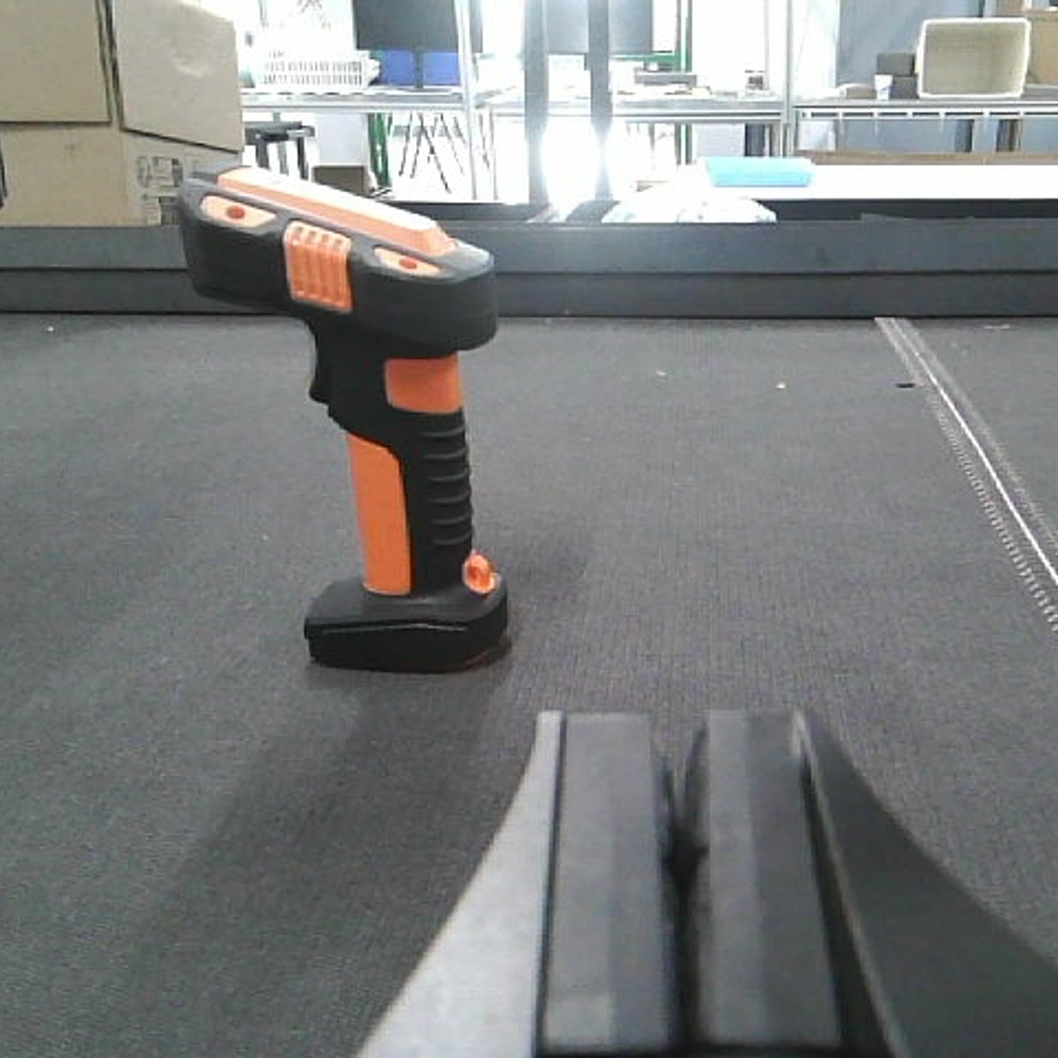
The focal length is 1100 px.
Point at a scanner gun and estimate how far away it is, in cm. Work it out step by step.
Pixel: (378, 422)
Edges: (314, 184), (468, 667)
Size in the image = sqrt((468 - 314)**2 + (667 - 184)**2) = 507 px
Physical size ~ 18.9 cm
Depth = focal length * physical size / size in the image = 1100 * 18.9 / 507 = 41.0 cm
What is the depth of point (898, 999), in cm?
7.1
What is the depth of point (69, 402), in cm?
76.9
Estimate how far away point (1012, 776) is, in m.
0.369
